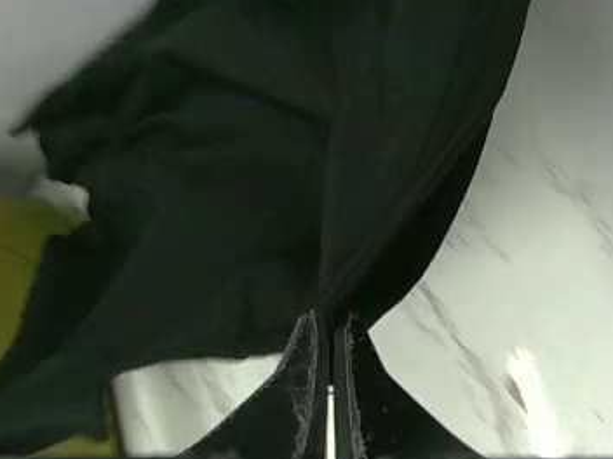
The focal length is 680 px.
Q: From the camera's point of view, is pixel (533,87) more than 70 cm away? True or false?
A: false
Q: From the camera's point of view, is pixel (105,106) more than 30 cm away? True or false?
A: true
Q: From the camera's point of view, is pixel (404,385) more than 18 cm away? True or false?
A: true
